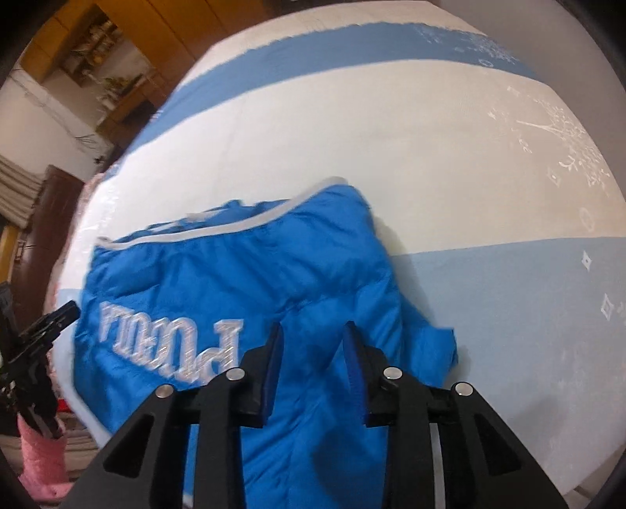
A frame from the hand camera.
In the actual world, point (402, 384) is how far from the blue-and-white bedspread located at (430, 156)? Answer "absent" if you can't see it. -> 215 mm
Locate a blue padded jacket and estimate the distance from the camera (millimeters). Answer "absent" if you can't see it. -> (219, 286), 167 mm
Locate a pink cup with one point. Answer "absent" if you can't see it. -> absent
